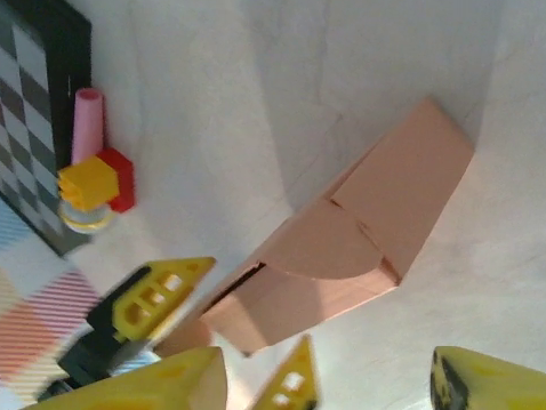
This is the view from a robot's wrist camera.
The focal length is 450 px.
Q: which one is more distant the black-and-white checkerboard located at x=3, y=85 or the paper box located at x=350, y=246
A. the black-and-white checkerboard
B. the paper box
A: A
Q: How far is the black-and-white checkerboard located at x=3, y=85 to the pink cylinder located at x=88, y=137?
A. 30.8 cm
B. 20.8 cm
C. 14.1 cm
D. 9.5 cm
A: D
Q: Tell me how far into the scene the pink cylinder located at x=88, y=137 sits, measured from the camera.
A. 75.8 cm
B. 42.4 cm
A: B
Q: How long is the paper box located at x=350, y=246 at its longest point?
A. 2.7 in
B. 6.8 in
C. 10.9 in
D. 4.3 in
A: B
